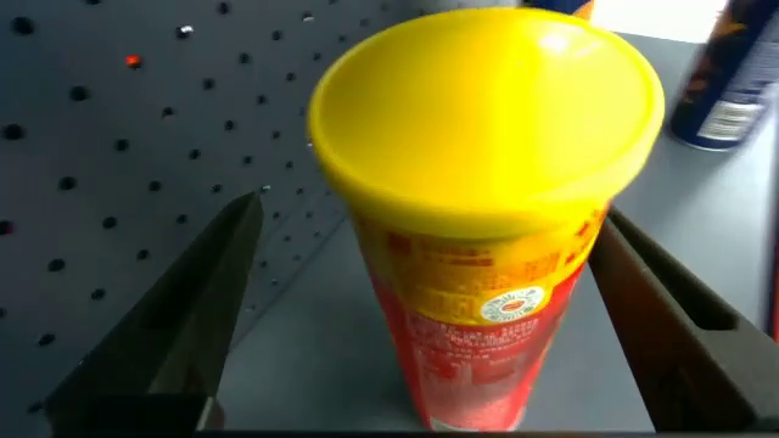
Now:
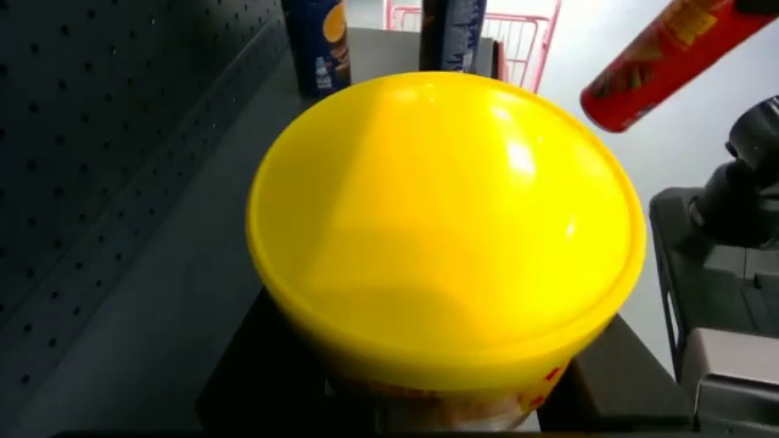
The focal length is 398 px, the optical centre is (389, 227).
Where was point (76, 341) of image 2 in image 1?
[242, 335]
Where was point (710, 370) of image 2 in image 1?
out of view
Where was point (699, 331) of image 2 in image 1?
out of view
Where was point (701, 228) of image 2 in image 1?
out of view
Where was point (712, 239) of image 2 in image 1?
out of view
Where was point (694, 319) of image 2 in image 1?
out of view
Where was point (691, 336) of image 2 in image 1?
out of view
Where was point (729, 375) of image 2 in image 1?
out of view
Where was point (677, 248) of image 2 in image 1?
out of view
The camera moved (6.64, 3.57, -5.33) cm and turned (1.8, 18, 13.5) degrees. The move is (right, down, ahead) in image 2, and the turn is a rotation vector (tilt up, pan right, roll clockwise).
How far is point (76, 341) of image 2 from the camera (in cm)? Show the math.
Match in image 1: (242, 335)
Lens distortion: small
With the camera's turn undone = (242, 335) rotated by (-1.8, -18, -13.5) degrees = (114, 424)
Parallax in y = 424 − 341 = 83 px
Pixels from centre = 424 − 227 = 197 px
Depth = (focal length × move down − pixels from centre × move ahead) ÷ parallax = (398 × 3.57 − 197 × (-5.33)) ÷ 83 = (1420.86 − (-1050.01)) ÷ 83 = 2470.87 ÷ 83 = 29.8 cm
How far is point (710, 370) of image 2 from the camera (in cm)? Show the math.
Match in image 1: out of view, so can't triangulate
Estimated depth ≈ 37.8 cm
